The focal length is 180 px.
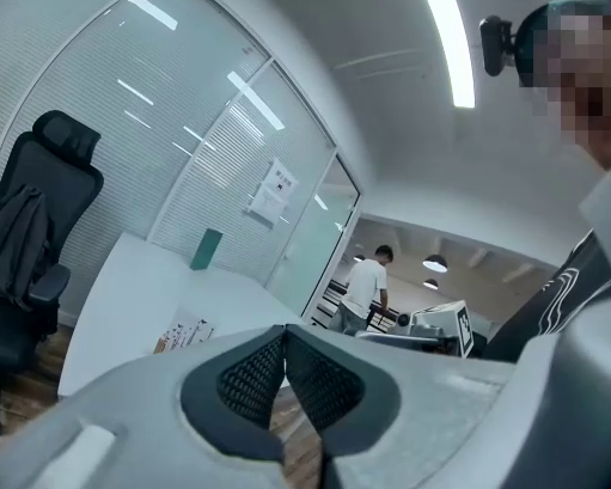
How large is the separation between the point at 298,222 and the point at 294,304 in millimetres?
998

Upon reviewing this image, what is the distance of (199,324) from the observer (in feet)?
1.032

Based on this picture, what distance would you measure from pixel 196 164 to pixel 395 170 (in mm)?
2740

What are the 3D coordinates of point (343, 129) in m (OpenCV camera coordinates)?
(0.464, -1.320, 1.860)

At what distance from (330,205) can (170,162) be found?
65.60 inches

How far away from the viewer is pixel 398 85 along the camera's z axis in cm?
169.1

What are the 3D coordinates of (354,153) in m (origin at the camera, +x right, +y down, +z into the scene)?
(0.637, -1.144, 2.116)

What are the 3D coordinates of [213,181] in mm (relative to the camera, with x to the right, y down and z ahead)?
(-607, -421, 1065)

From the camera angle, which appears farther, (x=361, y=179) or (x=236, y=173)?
(x=361, y=179)

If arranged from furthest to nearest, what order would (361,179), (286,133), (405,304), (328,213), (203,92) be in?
(405,304)
(361,179)
(328,213)
(286,133)
(203,92)

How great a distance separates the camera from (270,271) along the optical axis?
1.678 meters

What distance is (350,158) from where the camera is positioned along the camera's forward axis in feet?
6.830

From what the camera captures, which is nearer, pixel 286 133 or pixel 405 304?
pixel 286 133

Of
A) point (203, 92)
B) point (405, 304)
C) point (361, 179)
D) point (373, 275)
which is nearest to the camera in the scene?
point (203, 92)

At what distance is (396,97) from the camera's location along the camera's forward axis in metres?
1.873

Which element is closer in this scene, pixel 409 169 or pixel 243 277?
pixel 243 277

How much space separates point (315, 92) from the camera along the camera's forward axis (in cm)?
143.2

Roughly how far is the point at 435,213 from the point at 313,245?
64.14 inches

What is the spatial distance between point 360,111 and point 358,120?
151mm

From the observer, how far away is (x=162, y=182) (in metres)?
0.839

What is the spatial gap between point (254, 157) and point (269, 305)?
1051 mm

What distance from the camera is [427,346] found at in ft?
0.539

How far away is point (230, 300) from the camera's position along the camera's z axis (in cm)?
81.0
